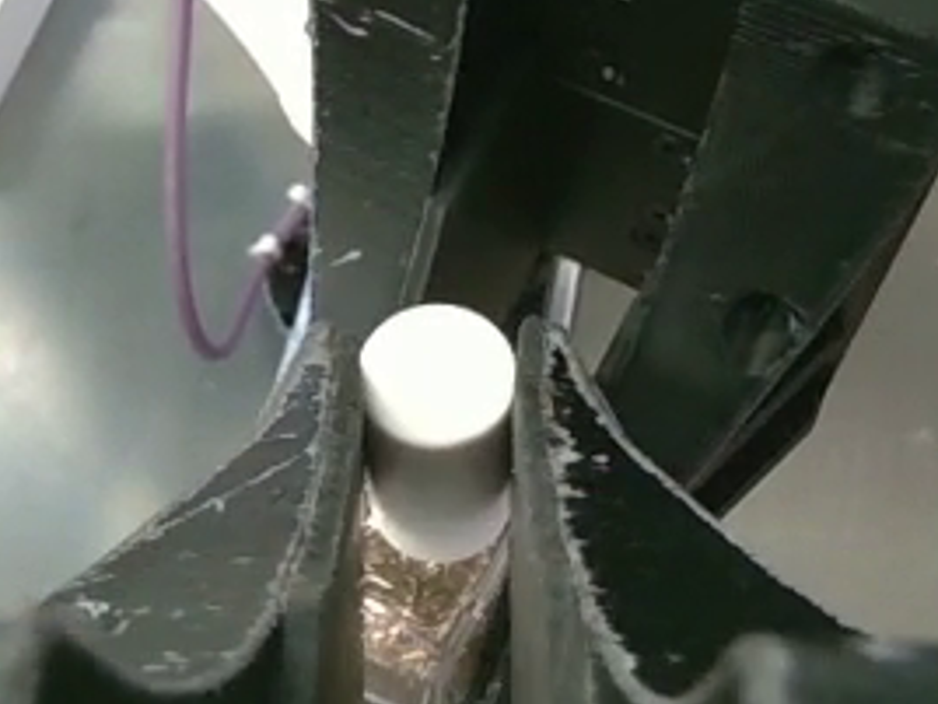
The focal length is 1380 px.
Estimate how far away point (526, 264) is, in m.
0.198
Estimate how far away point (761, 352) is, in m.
0.146
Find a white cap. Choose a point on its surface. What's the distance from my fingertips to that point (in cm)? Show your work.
Where the fingertips would meet: at (451, 355), depth ≈ 14.9 cm
White cap: at (435, 359), depth ≈ 13.2 cm
Ahead = object depth - fingertip depth = 13.2 - 14.9 = -1.7 cm
Right of the fingertips ≈ -0.1 cm
Down from the fingertips ≈ -0.2 cm
Total distance = √(ahead² + right² + down²) = √((-1.7)² + (-0.1)² + (-0.2)²) = 1.7 cm
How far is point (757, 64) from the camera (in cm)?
12.6
